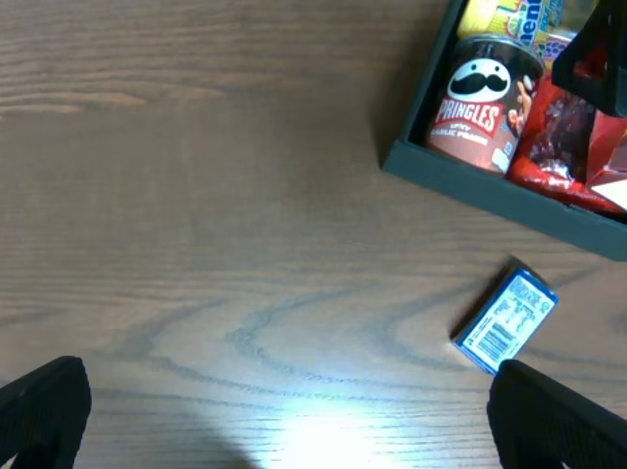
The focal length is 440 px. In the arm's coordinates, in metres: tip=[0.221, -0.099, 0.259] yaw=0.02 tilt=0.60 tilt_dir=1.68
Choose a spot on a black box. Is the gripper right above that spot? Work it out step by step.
Black box: at (622, 239)
Going straight down, the gripper lands at: (302, 314)
Error right in the picture ≈ 0.215 m
Error up in the picture ≈ 0.055 m
Picture right, in the arm's axes = (cos(yaw), sin(yaw)) = (cos(0.02), sin(0.02)) = (1.000, 0.020)
Picture up, in the arm's axes = (-sin(yaw), cos(yaw)) = (-0.020, 1.000)
Move = error right × picture right + error up × picture up = 0.215 × (1.000, 0.020) + 0.055 × (-0.020, 1.000) = (0.214, 0.059) m
New position = tip + move = (0.221, -0.099) + (0.214, 0.059) = (0.435, -0.040) m
Distance to move = √(0.214² + 0.059²) = 0.222 m
Lined up (within 0.02 m)? 0.222 ≥ 0.02, so no
